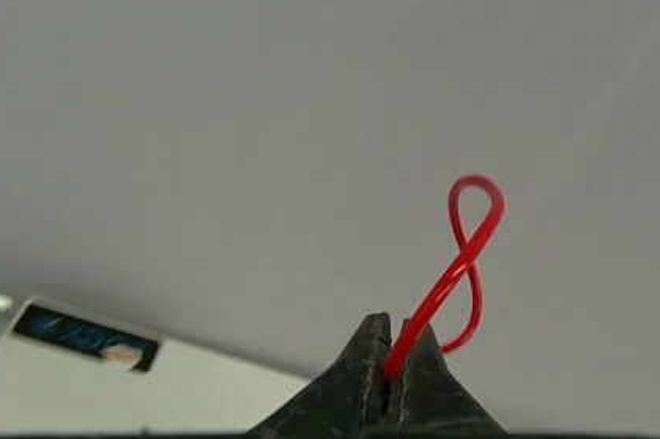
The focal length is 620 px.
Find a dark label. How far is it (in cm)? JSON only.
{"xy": [54, 328], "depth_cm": 50.5}
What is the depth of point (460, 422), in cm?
8.4
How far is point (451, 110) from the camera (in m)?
0.336
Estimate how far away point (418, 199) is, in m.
0.389
